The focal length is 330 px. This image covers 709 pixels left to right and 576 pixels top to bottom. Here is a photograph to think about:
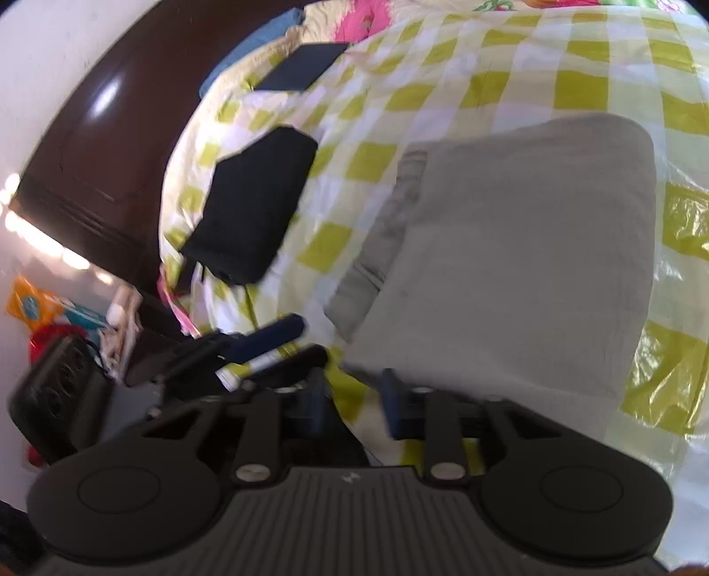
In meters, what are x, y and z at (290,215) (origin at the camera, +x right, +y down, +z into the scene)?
(-0.079, -0.109, 0.427)

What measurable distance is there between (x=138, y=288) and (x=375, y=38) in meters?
0.91

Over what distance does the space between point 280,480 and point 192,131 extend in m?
0.87

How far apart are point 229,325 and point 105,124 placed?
0.81 m

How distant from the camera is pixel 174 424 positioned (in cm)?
6.9

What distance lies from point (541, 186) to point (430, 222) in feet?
0.28

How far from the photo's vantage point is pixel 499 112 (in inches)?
9.53

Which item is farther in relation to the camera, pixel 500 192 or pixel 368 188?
pixel 368 188

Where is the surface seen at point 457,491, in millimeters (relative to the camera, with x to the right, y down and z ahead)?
(20, 36, 50)

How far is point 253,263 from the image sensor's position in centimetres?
41.2

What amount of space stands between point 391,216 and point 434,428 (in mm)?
214

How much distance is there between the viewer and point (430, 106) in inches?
12.52

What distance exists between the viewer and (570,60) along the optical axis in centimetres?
20.5

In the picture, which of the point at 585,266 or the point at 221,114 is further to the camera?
the point at 221,114

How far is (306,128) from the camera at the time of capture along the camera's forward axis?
0.50 metres

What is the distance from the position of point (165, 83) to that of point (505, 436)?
1113 millimetres

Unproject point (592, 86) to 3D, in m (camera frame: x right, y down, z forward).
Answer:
(0.215, -0.185, 0.182)

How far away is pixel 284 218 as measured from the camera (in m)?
0.42

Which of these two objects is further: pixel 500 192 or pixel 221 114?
pixel 221 114

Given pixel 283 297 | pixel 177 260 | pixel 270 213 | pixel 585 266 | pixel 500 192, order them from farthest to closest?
pixel 177 260, pixel 270 213, pixel 283 297, pixel 500 192, pixel 585 266

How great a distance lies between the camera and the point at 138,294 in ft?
2.69

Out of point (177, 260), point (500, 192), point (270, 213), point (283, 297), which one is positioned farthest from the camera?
point (177, 260)

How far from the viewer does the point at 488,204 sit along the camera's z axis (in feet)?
0.67
